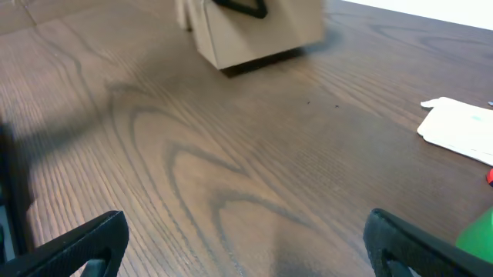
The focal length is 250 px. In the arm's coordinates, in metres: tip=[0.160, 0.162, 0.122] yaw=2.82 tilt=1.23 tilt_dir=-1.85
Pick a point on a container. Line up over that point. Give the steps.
Container: at (254, 31)
Spot straight below the gripper: below the image
Gap right in the image ≈ 0.006 m
Gap up in the image ≈ 0.319 m
Image right, in the arm's axes = (cos(yaw), sin(yaw)) = (cos(2.82), sin(2.82)) = (-0.949, 0.316)
Image up, in the arm's axes = (-sin(yaw), cos(yaw)) = (-0.316, -0.949)
Move = gap right · image right + gap up · image up = 0.006 · (-0.949, 0.316) + 0.319 · (-0.316, -0.949) = (-0.106, -0.301) m
New position = tip + move = (0.160, 0.162) + (-0.106, -0.301) = (0.054, -0.139) m
Length of the move = √((-0.106)² + (-0.301)²) = 0.319 m
Lined up to begin with (within 0.02 m)? 0.319 ≥ 0.02, so no
